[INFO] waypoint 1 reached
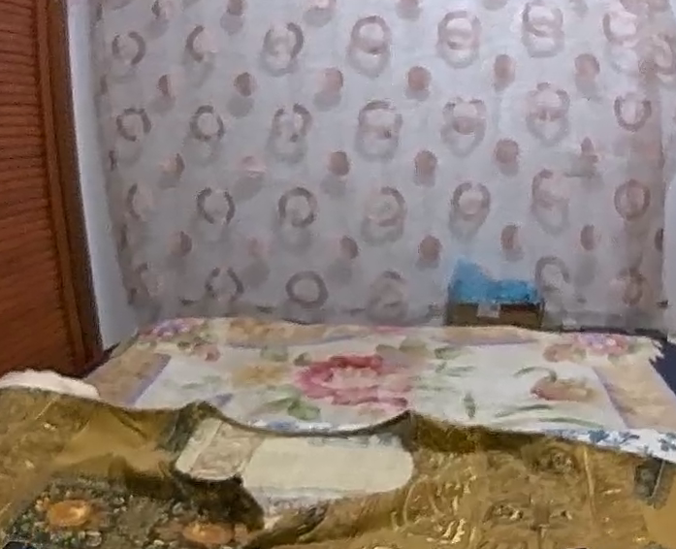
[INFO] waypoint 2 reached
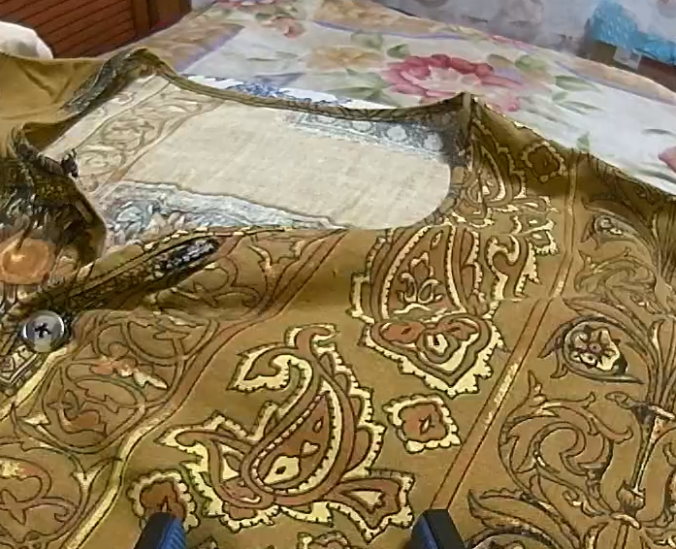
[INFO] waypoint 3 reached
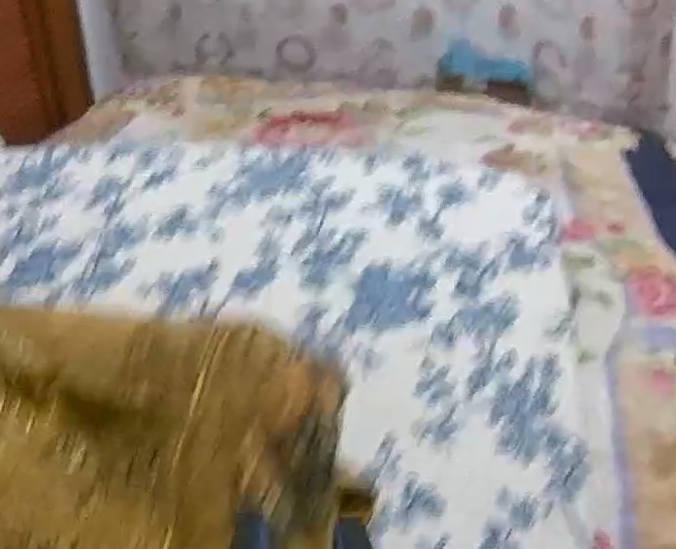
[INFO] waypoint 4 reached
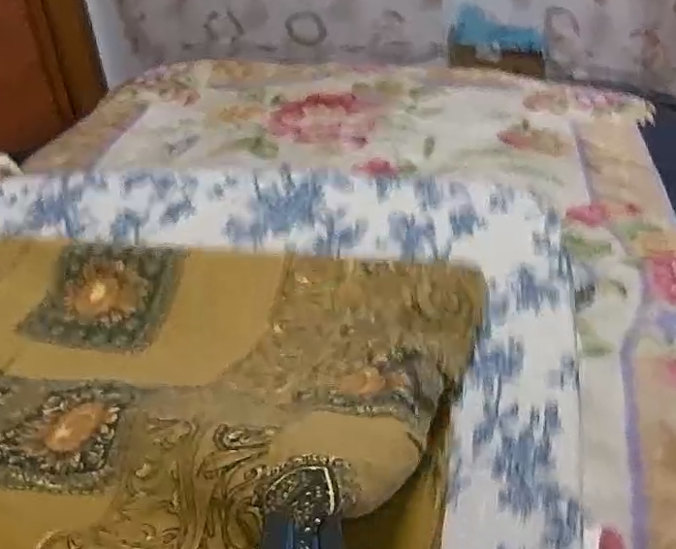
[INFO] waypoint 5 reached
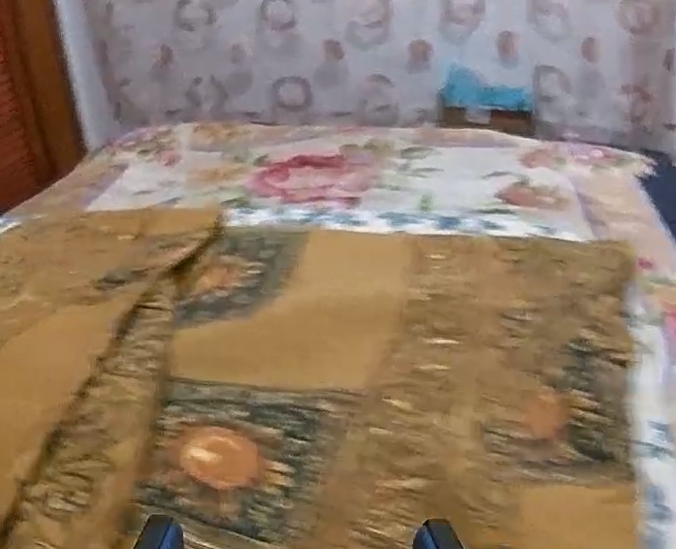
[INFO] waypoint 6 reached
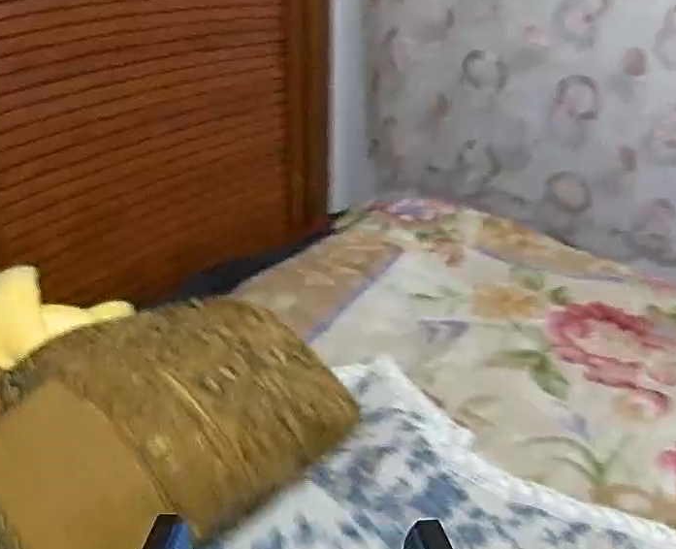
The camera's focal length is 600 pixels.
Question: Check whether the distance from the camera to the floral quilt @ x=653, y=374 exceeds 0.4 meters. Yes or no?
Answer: Yes

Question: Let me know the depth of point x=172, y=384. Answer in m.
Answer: Roughly 0.28 meters from the viewpoint.

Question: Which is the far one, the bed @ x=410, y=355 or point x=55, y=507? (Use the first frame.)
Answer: That would be the bed @ x=410, y=355.

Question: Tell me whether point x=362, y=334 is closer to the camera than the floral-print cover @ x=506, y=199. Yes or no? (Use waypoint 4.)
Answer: Yes

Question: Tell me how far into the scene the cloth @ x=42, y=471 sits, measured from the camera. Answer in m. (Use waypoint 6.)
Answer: It's roughly 0.23 meters from the lens.

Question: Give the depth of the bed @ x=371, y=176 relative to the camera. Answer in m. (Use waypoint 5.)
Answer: I'd say 1.25 meters.

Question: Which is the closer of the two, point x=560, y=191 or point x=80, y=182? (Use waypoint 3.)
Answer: Point x=80, y=182, it seems.

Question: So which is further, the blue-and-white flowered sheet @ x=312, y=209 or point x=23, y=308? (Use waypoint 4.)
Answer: Probably the blue-and-white flowered sheet @ x=312, y=209.

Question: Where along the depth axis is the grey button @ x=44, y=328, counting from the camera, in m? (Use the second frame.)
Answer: Roughly 0.15 meters from the viewpoint.

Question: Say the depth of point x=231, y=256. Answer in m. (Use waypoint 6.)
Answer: Looks like 1.16 meters.

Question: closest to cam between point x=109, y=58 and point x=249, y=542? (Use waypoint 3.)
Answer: Point x=249, y=542 is closer to the camera.

